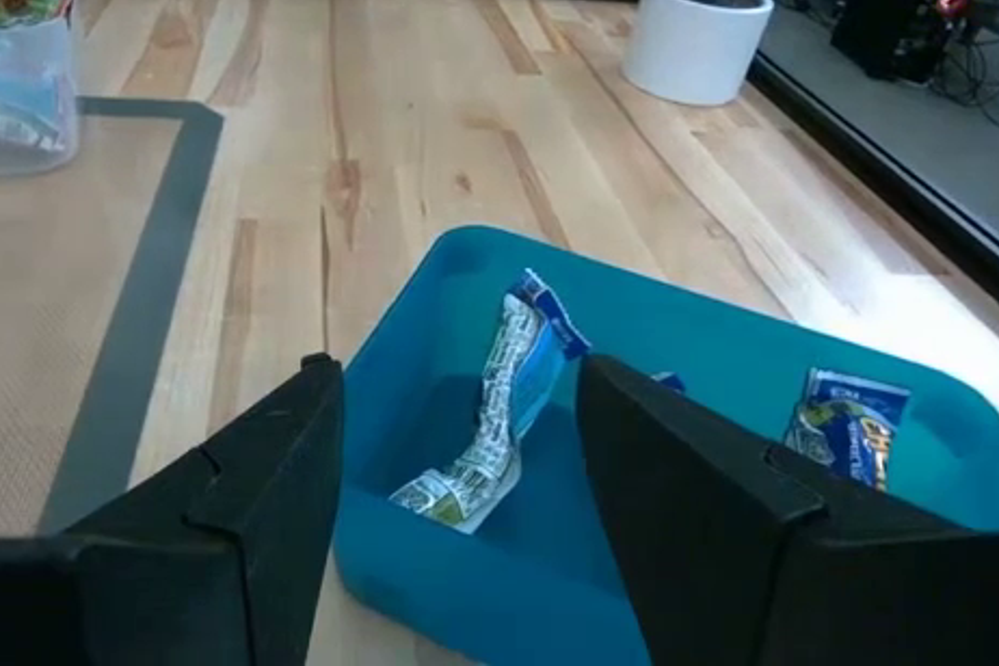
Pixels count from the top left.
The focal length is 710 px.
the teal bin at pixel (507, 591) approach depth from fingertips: 4 cm
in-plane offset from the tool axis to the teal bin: Right 1 cm / down 8 cm
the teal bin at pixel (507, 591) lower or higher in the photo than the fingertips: Lower
